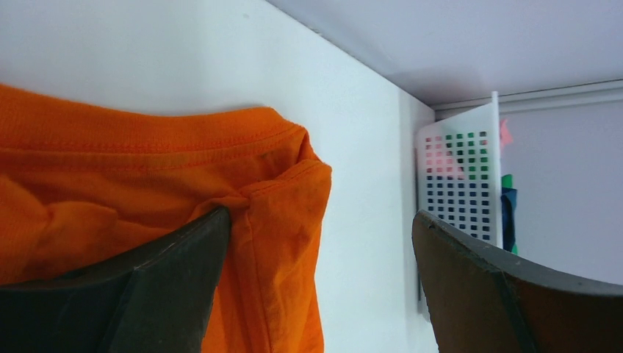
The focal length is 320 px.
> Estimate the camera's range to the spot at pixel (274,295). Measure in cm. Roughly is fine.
The spot at pixel (274,295) appears at a camera distance of 14 centimeters.
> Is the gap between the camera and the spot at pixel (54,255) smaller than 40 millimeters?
No
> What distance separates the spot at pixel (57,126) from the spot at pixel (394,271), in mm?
The 3D distance between the spot at pixel (57,126) and the spot at pixel (394,271) comes to 329 millimeters.
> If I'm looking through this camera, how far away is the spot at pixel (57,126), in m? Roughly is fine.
The distance from the camera to the spot at pixel (57,126) is 0.09 meters.
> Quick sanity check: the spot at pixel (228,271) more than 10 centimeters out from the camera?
Yes
